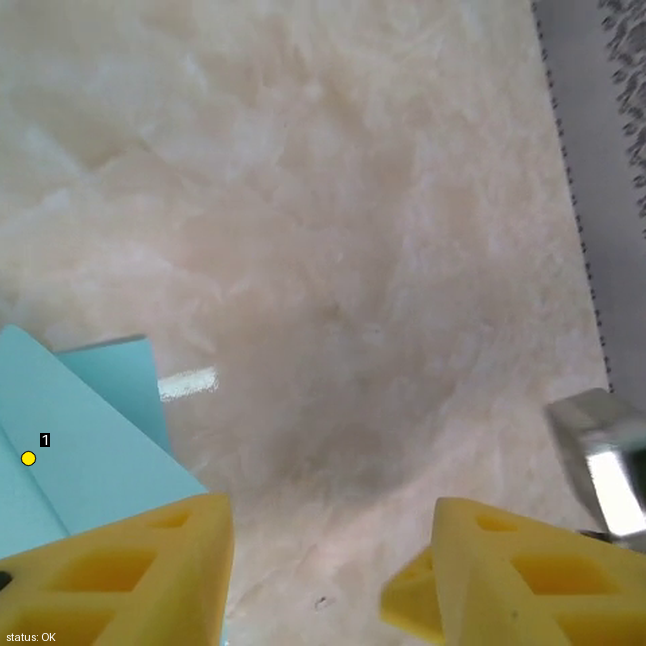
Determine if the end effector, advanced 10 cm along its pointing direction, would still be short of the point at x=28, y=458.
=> Nope.
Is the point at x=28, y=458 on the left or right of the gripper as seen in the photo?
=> Left.
